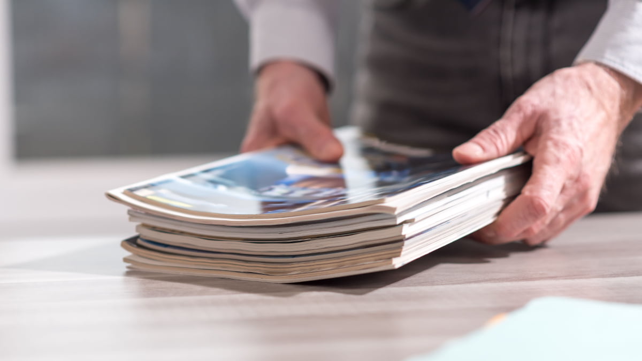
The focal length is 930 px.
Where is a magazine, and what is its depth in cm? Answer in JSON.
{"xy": [312, 210], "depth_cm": 57.3}
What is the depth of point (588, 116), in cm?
70.8
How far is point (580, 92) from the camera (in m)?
0.71
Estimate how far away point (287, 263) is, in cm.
59.7
